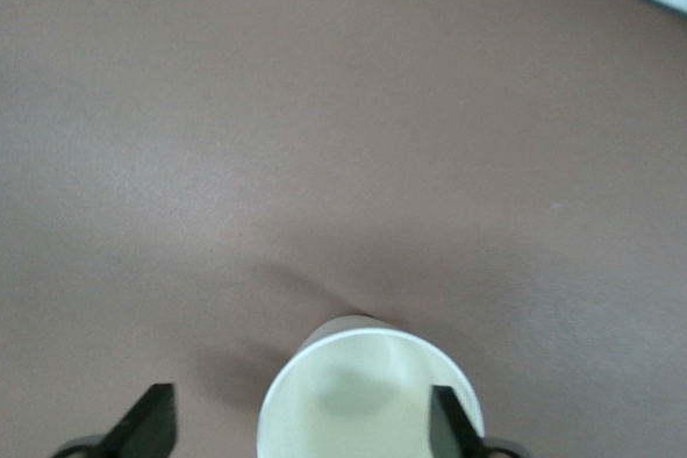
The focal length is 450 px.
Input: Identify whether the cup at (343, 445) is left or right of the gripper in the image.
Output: It's right for the cup at (343, 445).
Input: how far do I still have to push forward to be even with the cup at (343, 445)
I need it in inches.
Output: 1.6 inches from the fingertips.
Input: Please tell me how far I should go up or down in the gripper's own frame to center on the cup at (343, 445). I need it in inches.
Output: You'd move 1.4 inches down.
